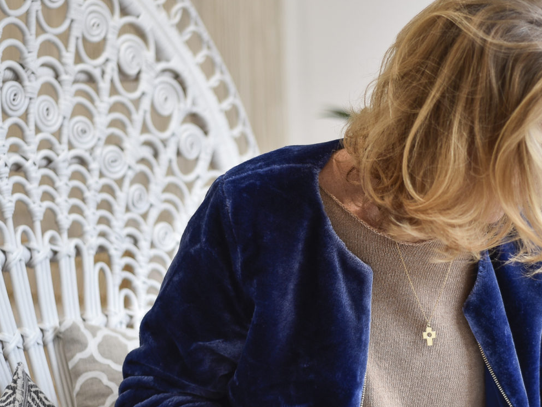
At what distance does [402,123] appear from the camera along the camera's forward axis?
91cm

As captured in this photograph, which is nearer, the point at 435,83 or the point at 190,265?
the point at 435,83

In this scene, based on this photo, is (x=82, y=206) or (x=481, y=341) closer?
(x=481, y=341)

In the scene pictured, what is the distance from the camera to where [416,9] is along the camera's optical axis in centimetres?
229

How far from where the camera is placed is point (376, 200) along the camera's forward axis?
0.96 metres

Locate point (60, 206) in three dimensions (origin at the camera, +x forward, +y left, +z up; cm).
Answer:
(138, 38, -1)

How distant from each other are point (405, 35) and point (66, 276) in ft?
2.57

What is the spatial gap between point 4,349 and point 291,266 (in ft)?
1.74

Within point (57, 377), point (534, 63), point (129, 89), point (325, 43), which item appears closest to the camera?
point (534, 63)

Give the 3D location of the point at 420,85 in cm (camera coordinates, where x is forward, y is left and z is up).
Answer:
(89, -18, 14)

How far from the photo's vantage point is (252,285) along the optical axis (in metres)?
1.01

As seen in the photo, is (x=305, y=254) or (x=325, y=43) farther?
(x=325, y=43)

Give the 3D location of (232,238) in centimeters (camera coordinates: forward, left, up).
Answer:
(102, 5, -5)

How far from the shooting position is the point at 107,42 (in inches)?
59.8

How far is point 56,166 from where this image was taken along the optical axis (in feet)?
4.55

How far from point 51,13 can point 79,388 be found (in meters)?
1.18

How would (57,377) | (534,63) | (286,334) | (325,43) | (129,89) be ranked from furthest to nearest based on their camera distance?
(325,43), (129,89), (57,377), (286,334), (534,63)

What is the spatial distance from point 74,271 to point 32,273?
0.38 m

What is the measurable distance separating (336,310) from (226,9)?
1583mm

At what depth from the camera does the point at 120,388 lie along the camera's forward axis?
1.07 metres

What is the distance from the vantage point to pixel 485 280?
3.36ft

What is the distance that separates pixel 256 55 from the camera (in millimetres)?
2430

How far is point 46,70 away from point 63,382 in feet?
1.83
